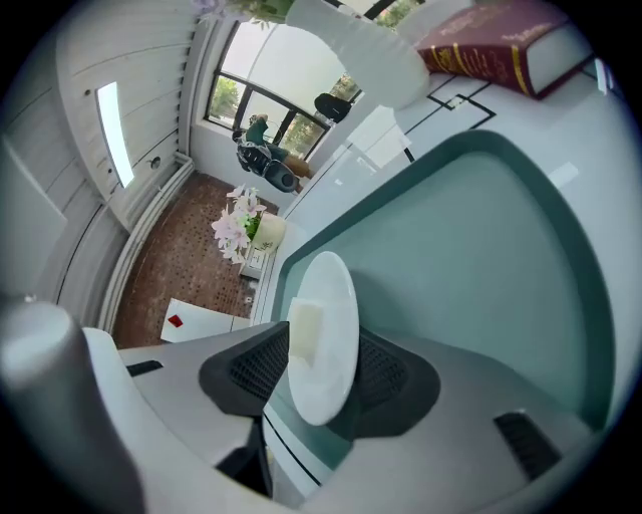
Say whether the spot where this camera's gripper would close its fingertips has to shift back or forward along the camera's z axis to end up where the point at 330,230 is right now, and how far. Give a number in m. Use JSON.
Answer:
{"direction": "forward", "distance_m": 0.091}

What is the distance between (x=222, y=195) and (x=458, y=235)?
374.7cm

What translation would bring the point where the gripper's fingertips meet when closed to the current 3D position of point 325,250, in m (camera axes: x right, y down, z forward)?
(0.016, -0.057, 0.105)

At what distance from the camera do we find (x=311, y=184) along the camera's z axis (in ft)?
1.298

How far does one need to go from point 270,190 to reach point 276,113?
1578 mm

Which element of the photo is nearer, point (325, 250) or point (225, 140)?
point (325, 250)

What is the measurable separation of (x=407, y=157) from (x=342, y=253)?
13.3 centimetres

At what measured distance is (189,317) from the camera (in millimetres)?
1470

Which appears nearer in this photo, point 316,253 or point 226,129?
point 316,253

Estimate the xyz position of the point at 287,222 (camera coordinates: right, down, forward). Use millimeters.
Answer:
(-100, -97, 467)

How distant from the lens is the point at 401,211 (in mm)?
124

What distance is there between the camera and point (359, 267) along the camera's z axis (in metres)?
0.147

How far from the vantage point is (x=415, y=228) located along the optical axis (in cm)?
10.7

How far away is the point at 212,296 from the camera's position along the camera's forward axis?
225.7 centimetres

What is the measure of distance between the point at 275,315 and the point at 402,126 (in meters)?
0.357

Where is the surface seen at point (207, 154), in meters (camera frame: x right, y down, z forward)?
(-2.276, -2.015, 2.345)

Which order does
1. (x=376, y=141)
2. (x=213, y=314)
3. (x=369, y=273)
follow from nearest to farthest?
(x=369, y=273), (x=376, y=141), (x=213, y=314)

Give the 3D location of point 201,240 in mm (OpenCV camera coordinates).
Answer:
(-2183, -234, 2395)

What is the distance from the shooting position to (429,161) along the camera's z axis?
0.320ft

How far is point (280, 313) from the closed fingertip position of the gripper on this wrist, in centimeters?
17.9

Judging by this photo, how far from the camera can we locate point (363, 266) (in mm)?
143

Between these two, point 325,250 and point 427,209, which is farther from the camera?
point 325,250

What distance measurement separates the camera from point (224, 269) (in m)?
2.523

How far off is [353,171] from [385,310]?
0.699 feet

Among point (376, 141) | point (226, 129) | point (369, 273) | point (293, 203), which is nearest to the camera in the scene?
point (369, 273)

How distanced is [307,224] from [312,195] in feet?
0.292

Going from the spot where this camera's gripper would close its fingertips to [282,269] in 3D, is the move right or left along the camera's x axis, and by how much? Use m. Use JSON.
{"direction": "left", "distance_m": 0.067}
